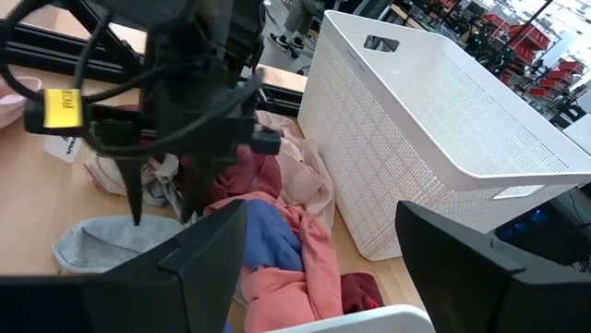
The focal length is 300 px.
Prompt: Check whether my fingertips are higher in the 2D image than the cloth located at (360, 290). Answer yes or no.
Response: Yes

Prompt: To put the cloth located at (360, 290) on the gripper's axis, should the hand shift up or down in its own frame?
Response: down

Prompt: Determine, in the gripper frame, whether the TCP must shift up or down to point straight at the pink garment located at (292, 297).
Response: down

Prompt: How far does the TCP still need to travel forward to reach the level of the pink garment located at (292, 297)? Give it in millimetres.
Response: 105

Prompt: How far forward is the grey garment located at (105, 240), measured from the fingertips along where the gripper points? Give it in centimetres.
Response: 14.5

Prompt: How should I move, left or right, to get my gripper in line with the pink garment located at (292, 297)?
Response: left

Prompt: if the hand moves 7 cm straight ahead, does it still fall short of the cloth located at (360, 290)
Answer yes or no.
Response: Yes

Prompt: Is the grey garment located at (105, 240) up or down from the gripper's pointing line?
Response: down

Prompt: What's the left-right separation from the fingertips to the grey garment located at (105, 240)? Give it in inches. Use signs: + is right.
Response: -7.5

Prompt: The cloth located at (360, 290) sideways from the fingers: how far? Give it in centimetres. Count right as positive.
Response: +6.4

